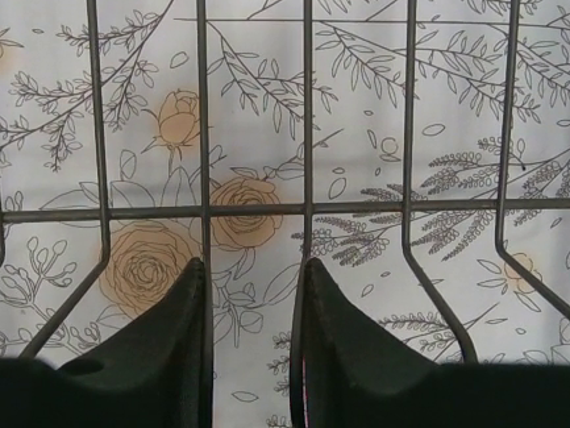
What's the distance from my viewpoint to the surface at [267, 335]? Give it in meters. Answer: 0.196m
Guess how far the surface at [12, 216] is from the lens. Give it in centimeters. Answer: 18.0cm
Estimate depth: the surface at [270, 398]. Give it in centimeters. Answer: 20.1cm
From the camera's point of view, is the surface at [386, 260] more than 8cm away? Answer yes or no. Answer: yes
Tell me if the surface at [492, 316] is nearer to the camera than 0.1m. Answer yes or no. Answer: no
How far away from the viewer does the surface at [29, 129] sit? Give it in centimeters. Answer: 17.5cm
